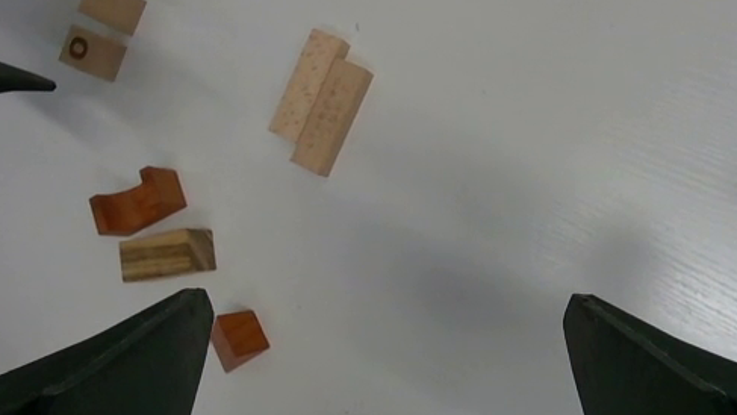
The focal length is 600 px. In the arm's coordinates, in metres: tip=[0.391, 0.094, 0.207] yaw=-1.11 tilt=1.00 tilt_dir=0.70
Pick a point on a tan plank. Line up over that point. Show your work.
Tan plank: at (324, 49)
Going straight down, the gripper lands at: (511, 294)
Offset right in the image ≈ -0.114 m
Offset up in the image ≈ 0.159 m
Image right, in the arm's axes = (cos(yaw), sin(yaw)) = (cos(-1.11), sin(-1.11)) = (0.445, -0.896)
Image up, in the arm's axes = (-sin(yaw), cos(yaw)) = (0.896, 0.445)
Move = offset right × image right + offset up × image up = -0.114 × (0.445, -0.896) + 0.159 × (0.896, 0.445) = (0.092, 0.173) m
Goal = tip + move = (0.391, 0.094) + (0.092, 0.173) = (0.483, 0.267) m
Distance to move = √(0.092² + 0.173²) = 0.196 m
Already lined up (within 0.02 m)? 0.196 ≥ 0.02, so no
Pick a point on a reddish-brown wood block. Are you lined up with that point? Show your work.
Reddish-brown wood block: at (138, 208)
Going straight down, the gripper lands at: (511, 294)
Offset right in the image ≈ -0.268 m
Offset up in the image ≈ 0.063 m
Image right, in the arm's axes = (cos(yaw), sin(yaw)) = (cos(-1.11), sin(-1.11)) = (0.445, -0.896)
Image up, in the arm's axes = (-sin(yaw), cos(yaw)) = (0.896, 0.445)
Move = offset right × image right + offset up × image up = -0.268 × (0.445, -0.896) + 0.063 × (0.896, 0.445) = (-0.063, 0.268) m
Goal = tip + move = (0.391, 0.094) + (-0.063, 0.268) = (0.328, 0.362) m
Distance to move = √((-0.063)² + 0.268²) = 0.275 m
Lined up (within 0.02 m)? 0.275 ≥ 0.02, so no
